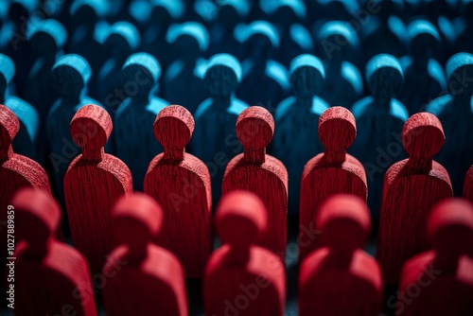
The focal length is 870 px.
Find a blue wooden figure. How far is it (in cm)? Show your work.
Position in the image: (380, 126)
Edge pixels: (375, 230), (386, 54)
Size in pixels = sqrt((386 - 375)**2 + (230 - 54)**2) = 176 px
Real size ~ 6.0 cm
Distance from the camera = focal length * real size / size in pixels = 870 * 6.0 / 176 = 29.7 cm
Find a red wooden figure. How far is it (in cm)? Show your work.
Position in the image: (411, 194)
Edge pixels: (390, 283), (431, 114)
Size in pixels = sqrt((431 - 390)**2 + (283 - 114)**2) = 174 px
Real size ~ 5.1 cm
Distance from the camera = focal length * real size / size in pixels = 870 * 5.1 / 174 = 25.5 cm
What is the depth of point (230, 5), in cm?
34.5
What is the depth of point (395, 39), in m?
0.334
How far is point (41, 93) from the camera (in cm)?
33.1
